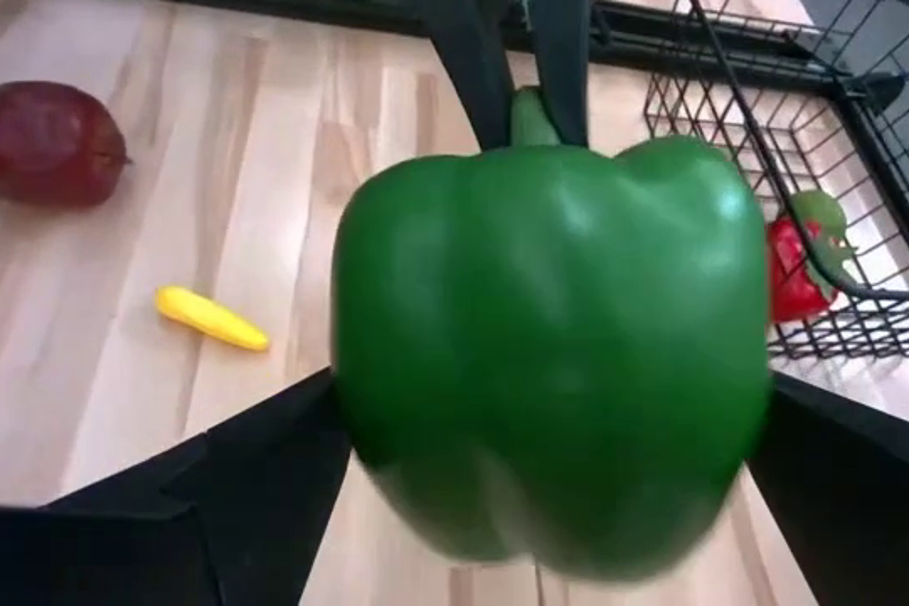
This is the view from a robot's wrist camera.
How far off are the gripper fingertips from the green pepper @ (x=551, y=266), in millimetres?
Approximately 44 mm
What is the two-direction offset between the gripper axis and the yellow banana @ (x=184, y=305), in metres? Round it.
0.18 m to the left, 0.05 m down
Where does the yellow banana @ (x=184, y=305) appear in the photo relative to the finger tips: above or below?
Above
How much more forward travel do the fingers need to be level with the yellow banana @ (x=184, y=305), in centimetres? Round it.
Approximately 17 cm
